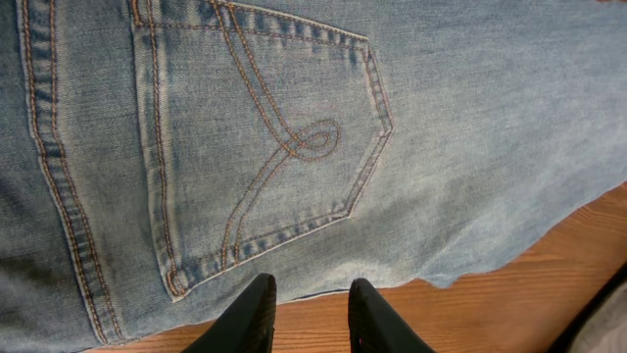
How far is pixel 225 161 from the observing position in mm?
188

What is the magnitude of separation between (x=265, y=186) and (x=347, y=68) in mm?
90

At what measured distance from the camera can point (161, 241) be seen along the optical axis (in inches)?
7.41

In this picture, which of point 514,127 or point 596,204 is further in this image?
point 596,204

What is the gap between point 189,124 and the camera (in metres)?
0.171

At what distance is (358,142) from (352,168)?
1.9 cm

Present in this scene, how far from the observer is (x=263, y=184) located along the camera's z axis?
0.669 feet

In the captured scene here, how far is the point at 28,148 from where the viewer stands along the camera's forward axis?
14.7 cm

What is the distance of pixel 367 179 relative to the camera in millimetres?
236

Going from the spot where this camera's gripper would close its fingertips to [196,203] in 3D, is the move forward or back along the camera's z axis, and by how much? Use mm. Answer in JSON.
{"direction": "forward", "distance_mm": 95}

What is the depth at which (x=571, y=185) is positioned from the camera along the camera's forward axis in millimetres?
349

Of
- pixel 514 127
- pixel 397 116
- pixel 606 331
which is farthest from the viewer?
pixel 606 331

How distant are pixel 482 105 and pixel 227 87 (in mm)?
195

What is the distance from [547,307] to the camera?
47.0cm

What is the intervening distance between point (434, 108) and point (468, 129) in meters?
0.044

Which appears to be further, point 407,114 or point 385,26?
point 407,114

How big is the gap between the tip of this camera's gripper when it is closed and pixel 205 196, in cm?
11.8

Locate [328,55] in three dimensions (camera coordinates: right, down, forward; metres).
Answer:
(0.008, -0.071, 0.186)

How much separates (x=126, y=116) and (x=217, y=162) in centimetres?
5.2

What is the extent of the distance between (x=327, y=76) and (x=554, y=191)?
30.9cm

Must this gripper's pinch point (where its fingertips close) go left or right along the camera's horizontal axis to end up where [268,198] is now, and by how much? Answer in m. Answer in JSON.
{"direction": "left", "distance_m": 0.029}

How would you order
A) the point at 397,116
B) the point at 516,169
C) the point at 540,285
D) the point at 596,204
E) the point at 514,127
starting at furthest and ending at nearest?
the point at 540,285 > the point at 596,204 > the point at 516,169 > the point at 514,127 > the point at 397,116

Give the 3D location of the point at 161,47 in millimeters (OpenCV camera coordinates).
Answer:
(-74, -62, 152)

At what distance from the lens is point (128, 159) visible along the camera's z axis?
0.167m

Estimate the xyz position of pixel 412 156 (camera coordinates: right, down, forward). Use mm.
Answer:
(76, -16, 246)

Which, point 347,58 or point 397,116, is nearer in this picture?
point 347,58

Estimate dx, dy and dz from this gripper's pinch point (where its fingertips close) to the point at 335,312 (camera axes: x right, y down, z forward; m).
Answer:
(0.020, 0.088, 0.190)
